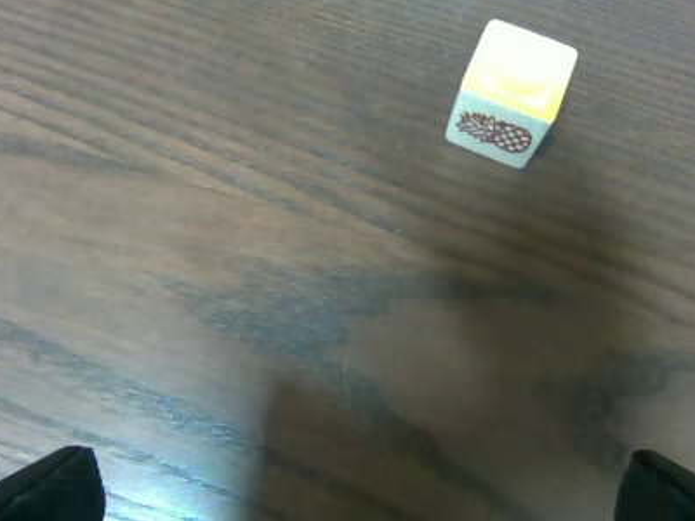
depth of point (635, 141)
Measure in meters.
About 0.200 meters.
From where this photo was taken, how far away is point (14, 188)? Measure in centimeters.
Approximately 19.1 centimeters.
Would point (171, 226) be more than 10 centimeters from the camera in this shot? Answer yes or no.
Yes.
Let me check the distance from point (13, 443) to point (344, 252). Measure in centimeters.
Approximately 11.5 centimeters.
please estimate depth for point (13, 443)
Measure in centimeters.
Around 16.5 centimeters.
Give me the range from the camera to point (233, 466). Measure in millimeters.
Somewhere near 163 millimeters.
